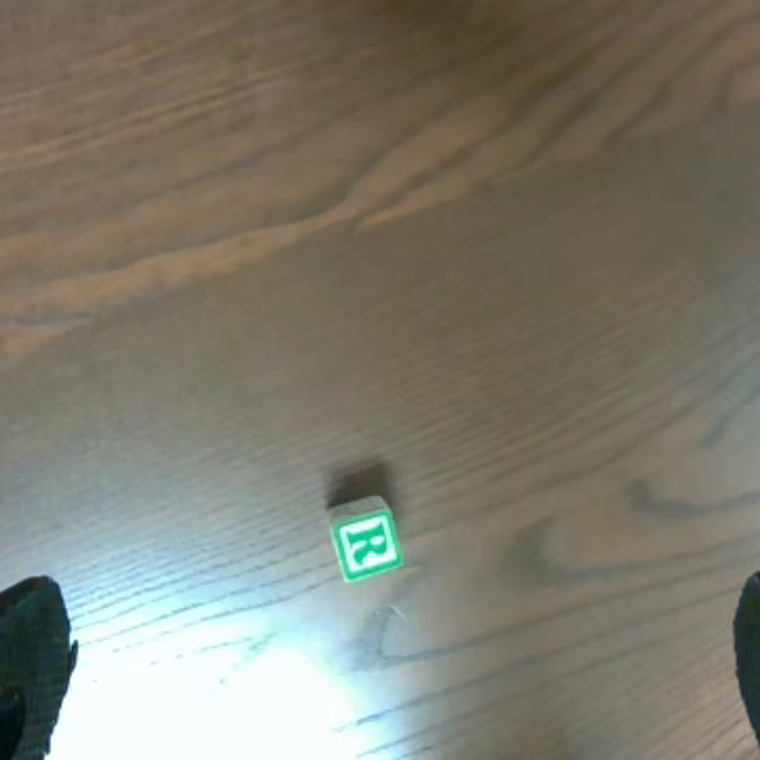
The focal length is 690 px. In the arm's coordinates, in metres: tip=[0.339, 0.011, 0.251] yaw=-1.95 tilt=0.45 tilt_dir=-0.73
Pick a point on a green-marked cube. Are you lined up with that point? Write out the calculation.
Green-marked cube: pixel (366, 541)
Where the gripper would land: (307, 440)
Gap right in the image ~ 0.027 m
Gap up in the image ~ -0.046 m
Image right, in the arm's axes = (cos(yaw), sin(yaw)) = (cos(-1.95), sin(-1.95)) = (-0.370, -0.929)
Image up, in the arm's axes = (-sin(yaw), cos(yaw)) = (0.929, -0.370)
Move = gap right * image right + gap up * image up = 0.027 * (-0.370, -0.929) + (-0.046) * (0.929, -0.370) = (-0.053, -0.008) m
Goal = tip + move = (0.339, 0.011) + (-0.053, -0.008) = (0.286, 0.003) m
Distance to move = sqrt((-0.053)**2 + (-0.008)**2) = 0.054 m
Lined up (within 0.02 m)? 0.054 >= 0.02, so no
